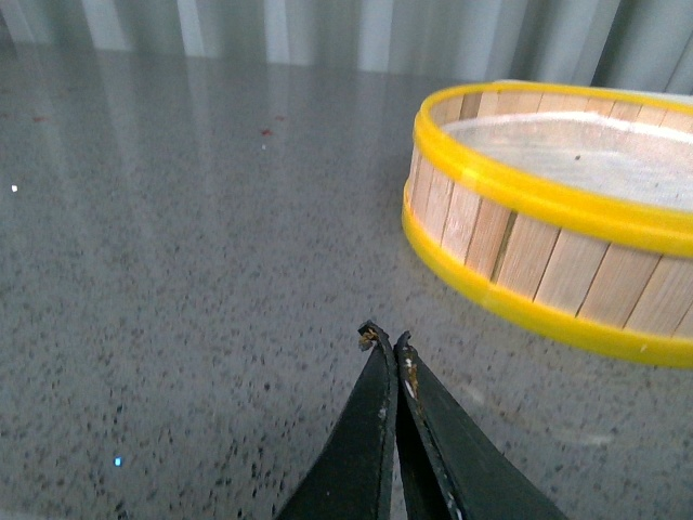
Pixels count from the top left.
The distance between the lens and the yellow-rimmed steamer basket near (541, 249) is 174 millimeters.
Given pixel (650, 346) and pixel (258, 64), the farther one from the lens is pixel (258, 64).
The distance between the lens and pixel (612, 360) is 180 millimeters.
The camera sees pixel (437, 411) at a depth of 75 millimeters.
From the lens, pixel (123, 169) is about 318 millimeters away.
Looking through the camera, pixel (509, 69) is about 671 millimeters away.
